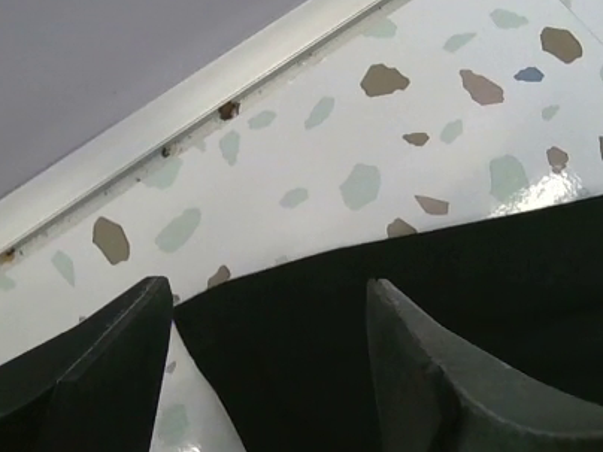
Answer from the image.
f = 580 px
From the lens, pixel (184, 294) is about 224 millimeters away.
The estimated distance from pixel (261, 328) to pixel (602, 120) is 160 millimeters.
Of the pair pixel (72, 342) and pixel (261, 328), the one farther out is pixel (261, 328).
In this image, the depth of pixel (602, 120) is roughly 234 millimeters.
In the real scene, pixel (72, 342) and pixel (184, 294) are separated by 124 millimeters, point to point.
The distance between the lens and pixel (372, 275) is 221 millimeters.
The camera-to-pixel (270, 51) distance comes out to 247 millimeters.
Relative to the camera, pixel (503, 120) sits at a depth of 235 millimeters.
